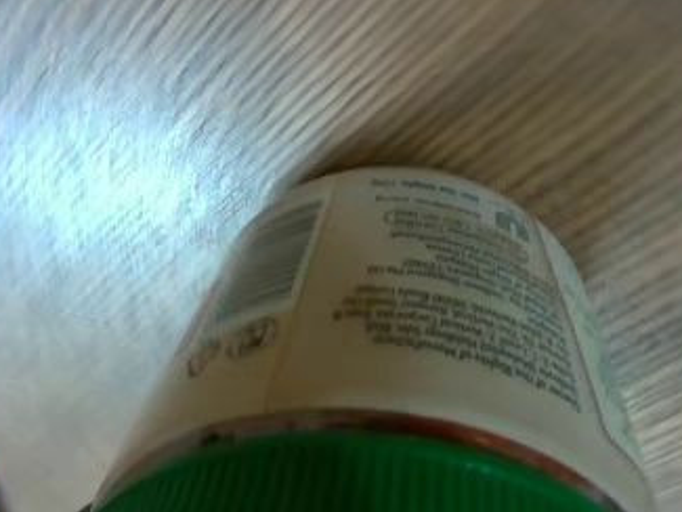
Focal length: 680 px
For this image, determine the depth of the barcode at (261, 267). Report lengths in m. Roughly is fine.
Its depth is about 0.09 metres.
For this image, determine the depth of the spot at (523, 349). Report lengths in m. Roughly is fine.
Its depth is about 0.08 metres.
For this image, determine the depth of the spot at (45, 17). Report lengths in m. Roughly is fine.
Its depth is about 0.12 metres.
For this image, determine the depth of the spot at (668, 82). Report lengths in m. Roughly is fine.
Its depth is about 0.10 metres.
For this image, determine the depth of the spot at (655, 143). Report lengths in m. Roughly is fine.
Its depth is about 0.10 metres.
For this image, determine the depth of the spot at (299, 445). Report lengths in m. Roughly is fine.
Its depth is about 0.06 metres.
